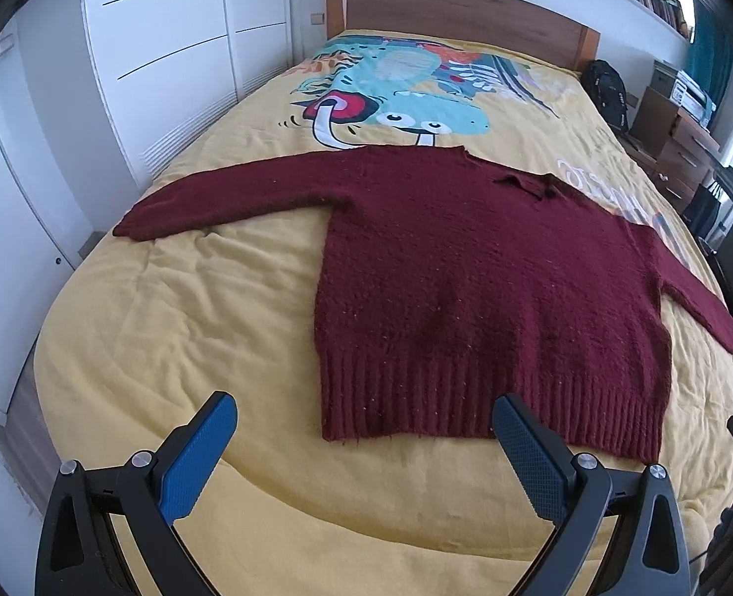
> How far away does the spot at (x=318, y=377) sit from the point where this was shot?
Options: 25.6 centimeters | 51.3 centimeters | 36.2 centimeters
25.6 centimeters
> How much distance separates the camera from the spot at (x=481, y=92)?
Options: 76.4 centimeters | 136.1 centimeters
76.4 centimeters
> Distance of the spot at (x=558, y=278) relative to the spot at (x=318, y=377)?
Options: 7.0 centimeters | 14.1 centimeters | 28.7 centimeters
28.7 centimeters
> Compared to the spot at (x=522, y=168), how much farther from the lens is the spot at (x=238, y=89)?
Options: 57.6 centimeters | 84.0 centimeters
57.6 centimeters
